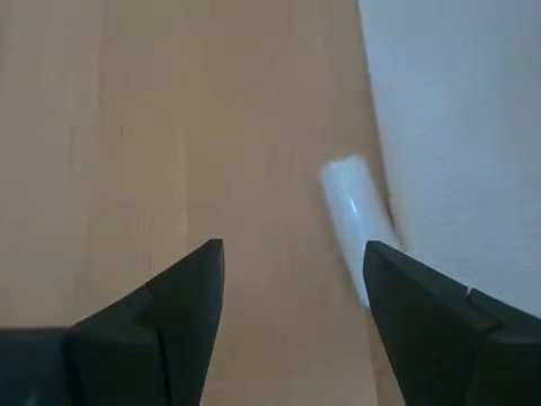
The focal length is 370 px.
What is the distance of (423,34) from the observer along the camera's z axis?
254 millimetres

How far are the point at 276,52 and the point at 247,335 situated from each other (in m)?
0.169

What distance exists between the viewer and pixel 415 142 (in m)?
0.230

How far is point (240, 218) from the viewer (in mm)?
193

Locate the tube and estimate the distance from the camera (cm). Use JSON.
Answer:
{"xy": [348, 214], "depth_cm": 18.8}

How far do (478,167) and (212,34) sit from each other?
189 millimetres

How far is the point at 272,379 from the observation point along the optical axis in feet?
0.573

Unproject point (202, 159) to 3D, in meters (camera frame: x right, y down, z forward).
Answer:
(-0.037, -0.024, 0.197)

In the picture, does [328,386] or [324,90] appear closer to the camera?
[328,386]

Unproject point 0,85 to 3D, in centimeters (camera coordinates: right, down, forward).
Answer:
(-13.8, -6.0, 18.0)

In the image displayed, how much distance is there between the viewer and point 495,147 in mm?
246

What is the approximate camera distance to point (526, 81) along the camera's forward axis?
0.881ft

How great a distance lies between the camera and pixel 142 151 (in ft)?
0.621

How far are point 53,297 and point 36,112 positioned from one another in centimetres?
9.4

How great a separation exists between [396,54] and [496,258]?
0.476 ft

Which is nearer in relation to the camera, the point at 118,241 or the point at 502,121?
the point at 118,241

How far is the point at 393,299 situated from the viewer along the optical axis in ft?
0.286
